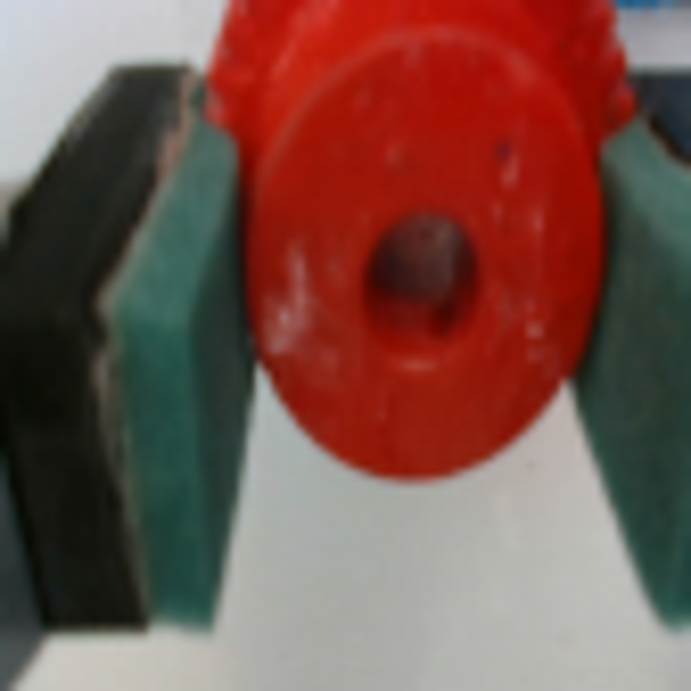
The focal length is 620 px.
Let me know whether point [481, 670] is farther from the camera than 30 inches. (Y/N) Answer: N.
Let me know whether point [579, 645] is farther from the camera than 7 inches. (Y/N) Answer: Y.
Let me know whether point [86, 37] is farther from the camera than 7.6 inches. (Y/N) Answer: Y.
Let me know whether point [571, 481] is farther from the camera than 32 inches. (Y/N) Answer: N.
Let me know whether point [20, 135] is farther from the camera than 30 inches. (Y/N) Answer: N.
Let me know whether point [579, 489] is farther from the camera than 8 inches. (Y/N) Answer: Y.
